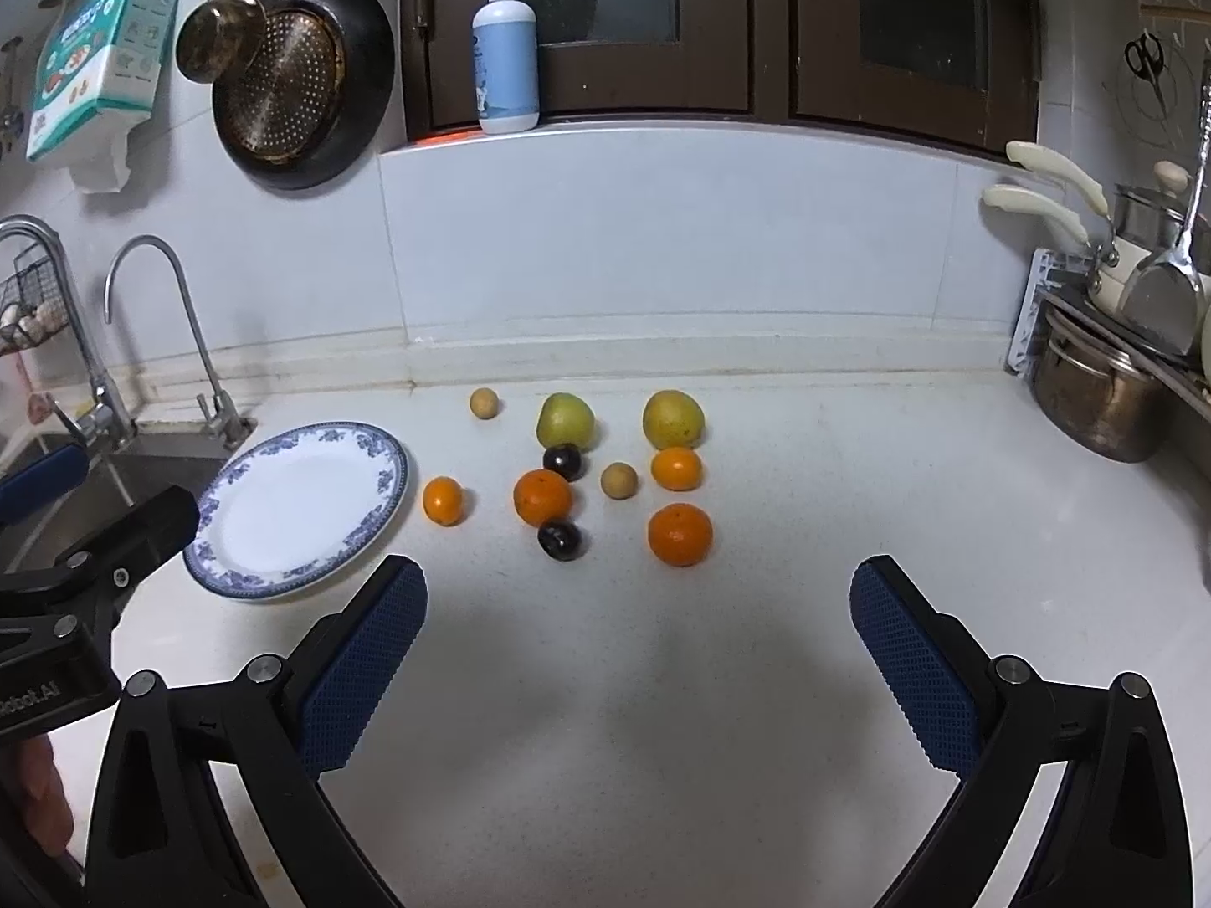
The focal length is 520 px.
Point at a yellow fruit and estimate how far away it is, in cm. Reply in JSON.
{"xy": [674, 420], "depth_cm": 39.4}
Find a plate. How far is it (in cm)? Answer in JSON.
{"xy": [303, 500], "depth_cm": 35.5}
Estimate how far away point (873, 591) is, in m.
0.093
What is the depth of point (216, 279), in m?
0.450
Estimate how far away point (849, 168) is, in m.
0.433
